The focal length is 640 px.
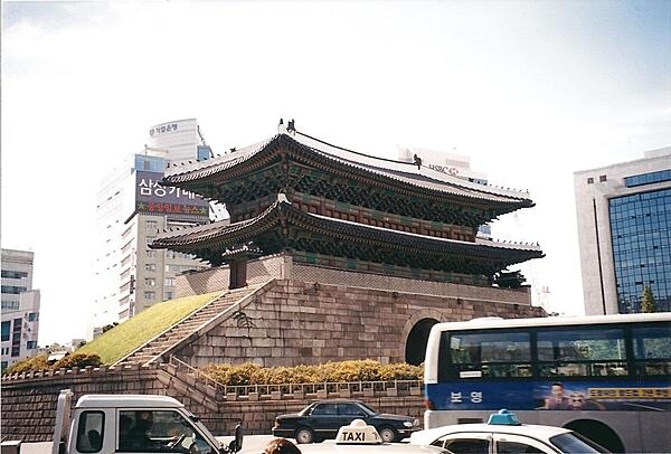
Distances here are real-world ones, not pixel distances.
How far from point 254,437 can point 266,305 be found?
28.5 ft

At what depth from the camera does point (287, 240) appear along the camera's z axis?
31.8 metres

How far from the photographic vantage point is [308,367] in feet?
85.6

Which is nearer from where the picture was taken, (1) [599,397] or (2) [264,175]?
(1) [599,397]

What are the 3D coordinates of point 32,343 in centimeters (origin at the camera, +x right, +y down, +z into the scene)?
(-3435, 1327, 7238)

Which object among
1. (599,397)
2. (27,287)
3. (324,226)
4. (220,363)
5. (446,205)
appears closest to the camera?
(599,397)

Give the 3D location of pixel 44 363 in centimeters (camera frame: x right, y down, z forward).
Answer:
(-1268, 596, 2775)

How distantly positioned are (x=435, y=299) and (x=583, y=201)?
38.0 m

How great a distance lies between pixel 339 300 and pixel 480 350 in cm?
1753

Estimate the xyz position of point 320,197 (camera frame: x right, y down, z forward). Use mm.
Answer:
(-824, -1618, 34812)

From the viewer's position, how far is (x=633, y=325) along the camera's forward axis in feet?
42.8

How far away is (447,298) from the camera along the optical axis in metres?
37.2

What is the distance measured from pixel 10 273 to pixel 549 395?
72.4 m

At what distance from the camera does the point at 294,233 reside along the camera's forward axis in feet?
105

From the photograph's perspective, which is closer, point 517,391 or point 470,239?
point 517,391

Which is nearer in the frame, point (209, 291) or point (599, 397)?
point (599, 397)

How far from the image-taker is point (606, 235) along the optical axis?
66562 mm

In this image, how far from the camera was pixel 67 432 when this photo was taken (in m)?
8.33

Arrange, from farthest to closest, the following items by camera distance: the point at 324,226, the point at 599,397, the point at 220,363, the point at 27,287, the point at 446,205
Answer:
the point at 27,287
the point at 446,205
the point at 324,226
the point at 220,363
the point at 599,397

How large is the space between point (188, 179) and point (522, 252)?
2176 centimetres

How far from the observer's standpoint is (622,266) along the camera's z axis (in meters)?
65.6

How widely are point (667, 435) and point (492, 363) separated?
12.0 ft

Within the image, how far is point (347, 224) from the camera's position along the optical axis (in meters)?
33.4
